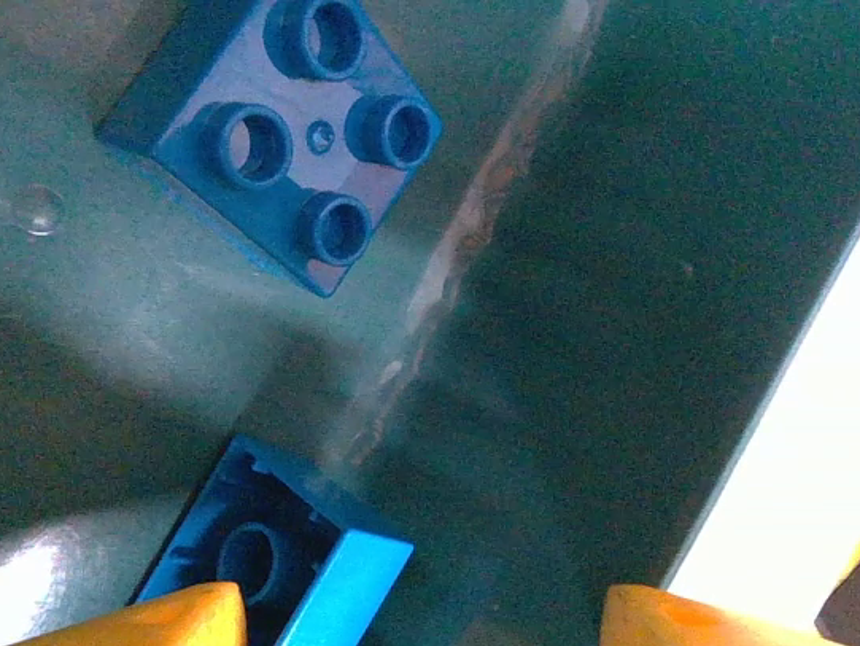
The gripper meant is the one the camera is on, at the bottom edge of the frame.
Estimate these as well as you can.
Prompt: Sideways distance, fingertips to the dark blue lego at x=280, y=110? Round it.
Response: 2 cm left

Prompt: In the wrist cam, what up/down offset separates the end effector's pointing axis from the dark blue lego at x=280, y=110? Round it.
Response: 7 cm up

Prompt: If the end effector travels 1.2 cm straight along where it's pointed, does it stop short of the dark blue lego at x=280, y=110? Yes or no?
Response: Yes

